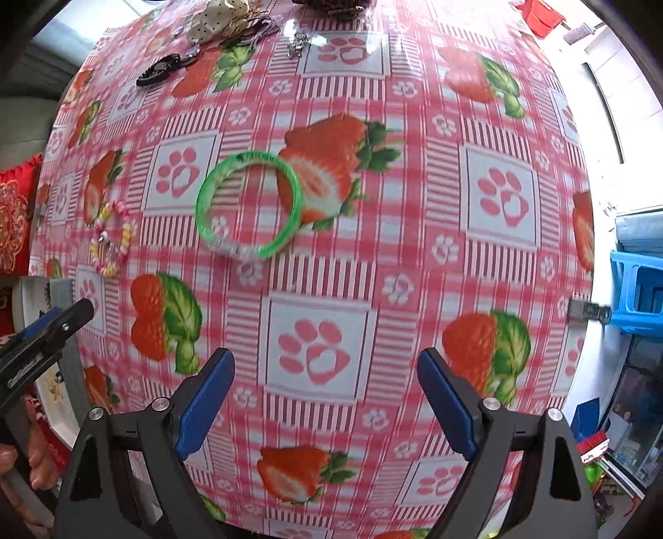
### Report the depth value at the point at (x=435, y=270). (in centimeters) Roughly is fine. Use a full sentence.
The point at (x=435, y=270) lies at roughly 17cm from the camera.

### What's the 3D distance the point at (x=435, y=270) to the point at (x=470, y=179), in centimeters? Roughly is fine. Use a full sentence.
The actual distance between the point at (x=435, y=270) and the point at (x=470, y=179) is close to 8cm.

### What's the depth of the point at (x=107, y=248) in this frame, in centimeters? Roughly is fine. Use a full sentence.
Along the camera's viewing axis, the point at (x=107, y=248) is 21cm out.

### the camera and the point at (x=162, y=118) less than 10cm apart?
No

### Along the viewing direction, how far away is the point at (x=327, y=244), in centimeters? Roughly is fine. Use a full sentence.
Along the camera's viewing axis, the point at (x=327, y=244) is 18cm out.

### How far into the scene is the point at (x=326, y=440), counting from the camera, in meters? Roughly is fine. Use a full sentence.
Seen from the camera, the point at (x=326, y=440) lies at a depth of 0.19m.

